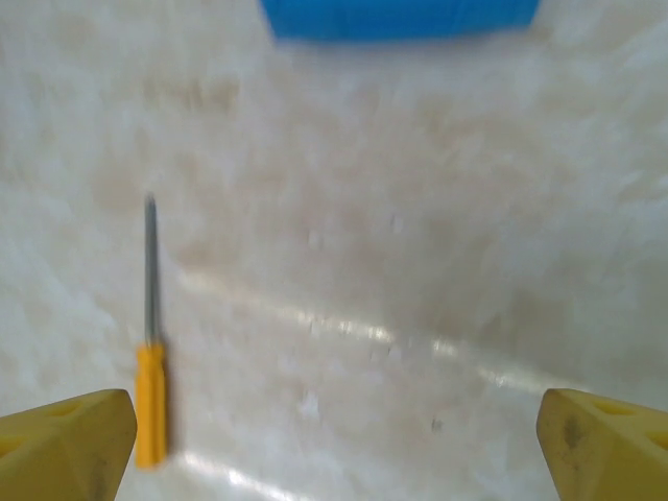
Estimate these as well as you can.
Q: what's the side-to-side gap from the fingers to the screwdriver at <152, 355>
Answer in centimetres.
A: left: 10.7
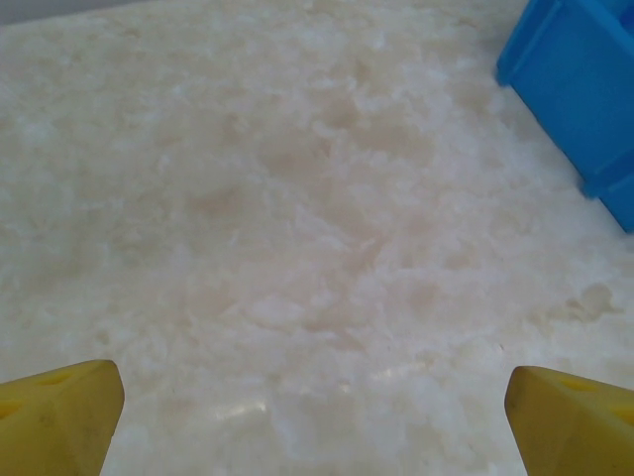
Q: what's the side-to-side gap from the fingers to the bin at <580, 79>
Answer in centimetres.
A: right: 21.5
